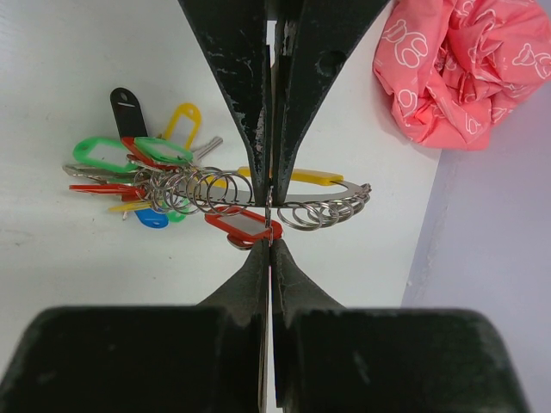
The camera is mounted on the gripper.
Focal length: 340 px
Guess how far the surface at (119, 135) is from the lens. Answer in m. Answer: 0.234 m
Is the camera closer to the surface at (312, 273) than to the surface at (72, 86)? Answer: no
Who's farther from the camera here, the surface at (84, 223) or the surface at (284, 103)? Answer: the surface at (84, 223)
At what distance from the camera does the surface at (201, 89) appear in m? Answer: 0.270 m
If I'm looking through this camera, how far away is the surface at (405, 240) in m? Answer: 0.609 m
Report the point-to-point distance between the surface at (312, 273) and the surface at (284, 103). Answer in m. Answer: 0.348 m
Please give distance of the surface at (84, 223) from the surface at (119, 135). Answer in m. Answer: 0.066 m
